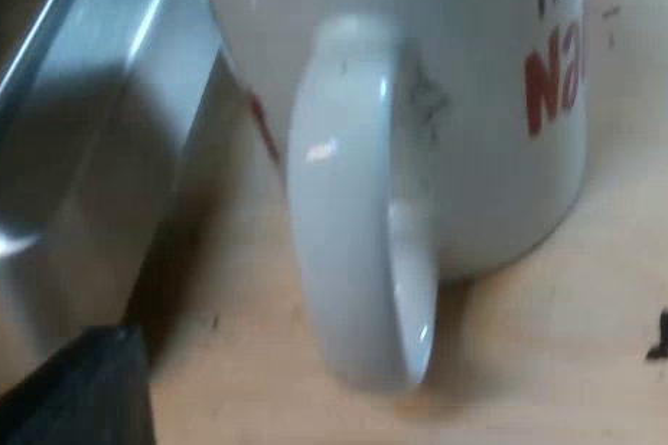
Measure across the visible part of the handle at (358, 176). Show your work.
Real size ≈ 6.9 cm
Opposite edges: (346, 16), (374, 391)
Size in pixels = √((374 - 346)² + (391 - 16)²) = 376 px
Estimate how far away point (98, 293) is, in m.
0.193
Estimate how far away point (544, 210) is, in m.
0.211
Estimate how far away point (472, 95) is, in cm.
17.0
